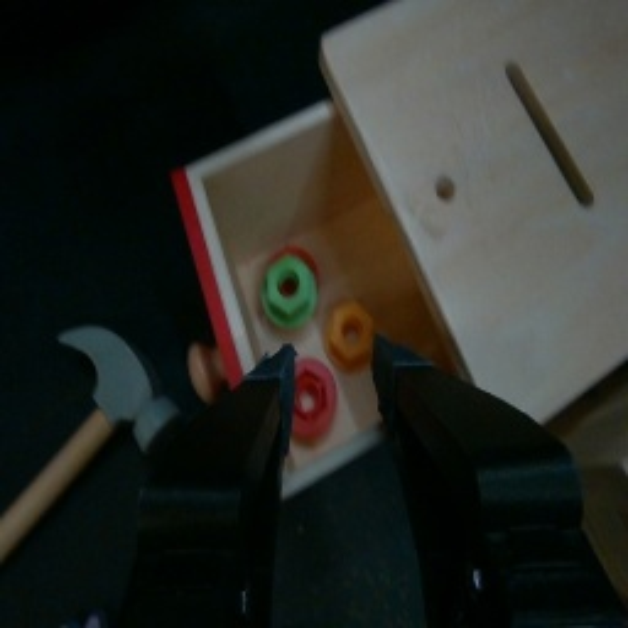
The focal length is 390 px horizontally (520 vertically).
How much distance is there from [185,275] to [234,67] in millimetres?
143

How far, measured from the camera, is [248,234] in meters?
0.252

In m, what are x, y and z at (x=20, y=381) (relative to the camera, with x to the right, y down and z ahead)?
(-0.191, 0.033, 0.249)

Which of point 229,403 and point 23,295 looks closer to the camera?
point 229,403

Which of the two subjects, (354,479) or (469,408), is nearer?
(469,408)

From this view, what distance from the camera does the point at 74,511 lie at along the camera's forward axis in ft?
0.764

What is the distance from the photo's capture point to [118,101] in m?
0.305

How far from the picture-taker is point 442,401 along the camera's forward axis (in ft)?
0.307

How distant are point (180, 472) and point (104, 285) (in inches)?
9.12

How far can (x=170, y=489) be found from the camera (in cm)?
7.1

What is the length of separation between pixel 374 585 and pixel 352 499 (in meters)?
0.039

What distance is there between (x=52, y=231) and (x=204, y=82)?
145mm

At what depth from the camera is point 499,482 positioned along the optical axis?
0.231ft

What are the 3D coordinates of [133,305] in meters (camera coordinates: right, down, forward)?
(-0.124, -0.005, 0.265)

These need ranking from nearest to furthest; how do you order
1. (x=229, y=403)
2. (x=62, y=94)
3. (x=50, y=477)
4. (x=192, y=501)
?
(x=192, y=501)
(x=229, y=403)
(x=50, y=477)
(x=62, y=94)

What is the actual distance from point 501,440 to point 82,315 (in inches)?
10.64

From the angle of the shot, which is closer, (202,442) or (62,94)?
(202,442)

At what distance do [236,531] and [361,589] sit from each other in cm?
19.2

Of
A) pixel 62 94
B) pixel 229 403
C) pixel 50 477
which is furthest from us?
pixel 62 94

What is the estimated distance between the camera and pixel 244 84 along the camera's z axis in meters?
0.314

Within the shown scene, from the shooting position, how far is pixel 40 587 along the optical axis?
0.729 feet

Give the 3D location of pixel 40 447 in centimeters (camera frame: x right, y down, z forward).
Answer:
(-17.2, 6.3, 24.0)

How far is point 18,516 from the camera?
216 mm
